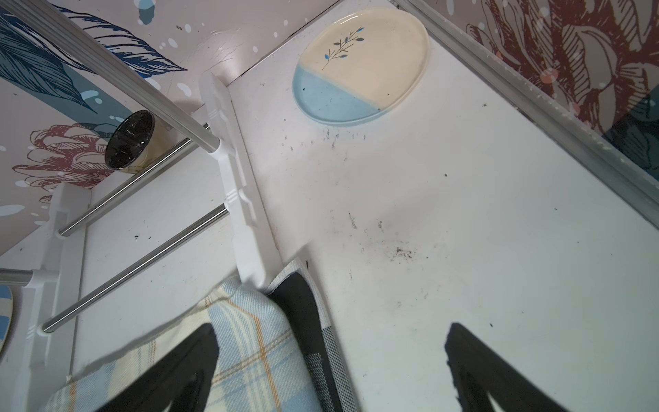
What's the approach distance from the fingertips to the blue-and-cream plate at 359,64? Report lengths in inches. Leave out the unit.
13.3
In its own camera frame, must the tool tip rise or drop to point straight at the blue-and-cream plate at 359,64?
up
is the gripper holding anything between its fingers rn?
no, nothing gripped
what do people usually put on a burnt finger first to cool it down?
cool running water
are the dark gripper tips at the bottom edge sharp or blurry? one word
Blurry
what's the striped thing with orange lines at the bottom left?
a cloth, looks like a towel
